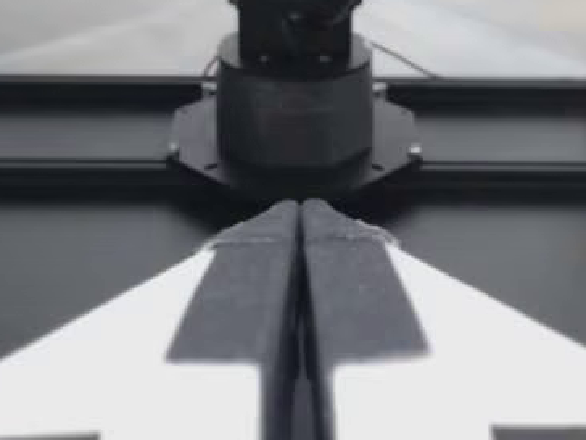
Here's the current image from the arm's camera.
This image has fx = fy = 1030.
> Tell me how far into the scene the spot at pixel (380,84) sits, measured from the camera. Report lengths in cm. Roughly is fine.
about 92 cm
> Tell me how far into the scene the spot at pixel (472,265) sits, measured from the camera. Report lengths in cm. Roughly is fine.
about 69 cm
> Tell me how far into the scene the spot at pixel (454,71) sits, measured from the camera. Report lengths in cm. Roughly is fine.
about 106 cm
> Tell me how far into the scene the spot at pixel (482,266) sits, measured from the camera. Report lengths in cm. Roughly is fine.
about 69 cm
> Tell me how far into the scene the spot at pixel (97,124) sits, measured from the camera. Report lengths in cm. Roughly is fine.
about 89 cm
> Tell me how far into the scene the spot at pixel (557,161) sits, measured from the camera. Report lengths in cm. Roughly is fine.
about 79 cm
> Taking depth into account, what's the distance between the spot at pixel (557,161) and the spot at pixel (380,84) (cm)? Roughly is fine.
about 20 cm
